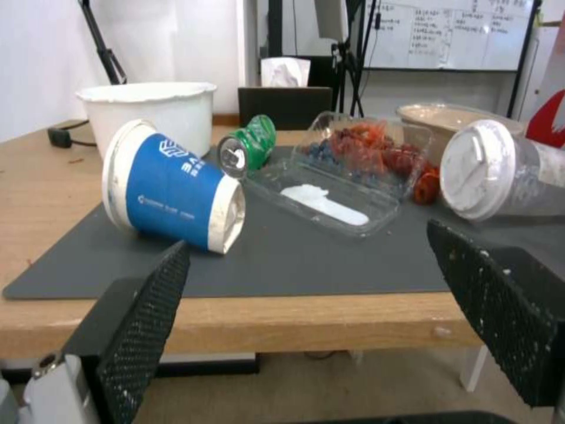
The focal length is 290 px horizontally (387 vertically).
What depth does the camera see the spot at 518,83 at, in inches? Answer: about 105.3 inches
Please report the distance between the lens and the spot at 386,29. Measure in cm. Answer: about 237.0 centimeters
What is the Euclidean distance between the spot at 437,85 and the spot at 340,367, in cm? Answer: about 246.1 centimeters
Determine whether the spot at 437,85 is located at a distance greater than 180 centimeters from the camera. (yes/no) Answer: yes
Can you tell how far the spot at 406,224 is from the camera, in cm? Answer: about 33.3 centimeters
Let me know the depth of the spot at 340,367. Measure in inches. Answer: about 45.3 inches
